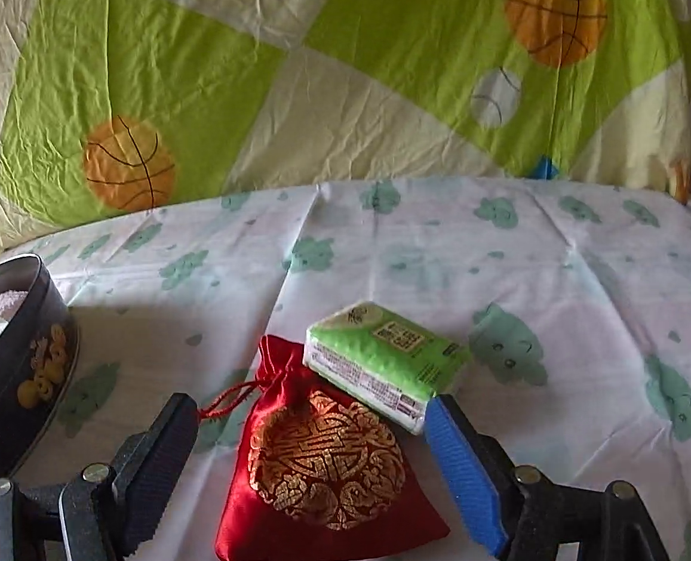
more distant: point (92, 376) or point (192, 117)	point (192, 117)
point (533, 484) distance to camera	6.6 centimetres
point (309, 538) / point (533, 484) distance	7.5 centimetres
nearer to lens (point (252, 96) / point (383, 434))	point (383, 434)
